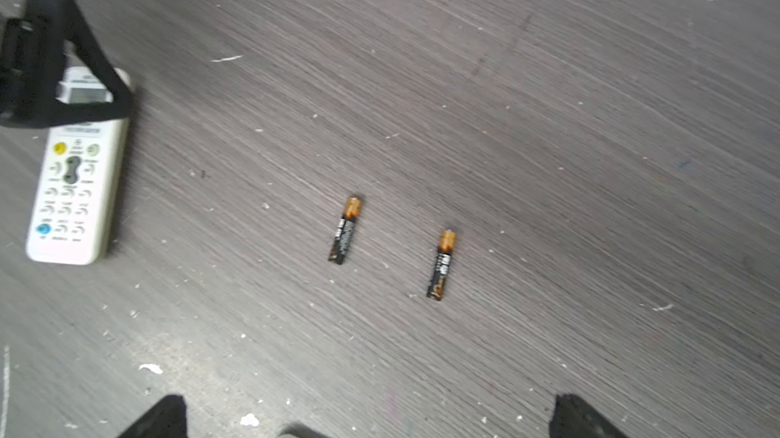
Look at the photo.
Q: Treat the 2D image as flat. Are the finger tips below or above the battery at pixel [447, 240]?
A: below
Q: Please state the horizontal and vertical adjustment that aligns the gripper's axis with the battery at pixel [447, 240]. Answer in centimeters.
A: right by 5.2 centimeters, down by 4.7 centimeters
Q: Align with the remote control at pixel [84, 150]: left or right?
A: left
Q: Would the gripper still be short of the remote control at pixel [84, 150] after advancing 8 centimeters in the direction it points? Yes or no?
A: yes
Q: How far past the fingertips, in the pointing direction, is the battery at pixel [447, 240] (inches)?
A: 5.8 inches
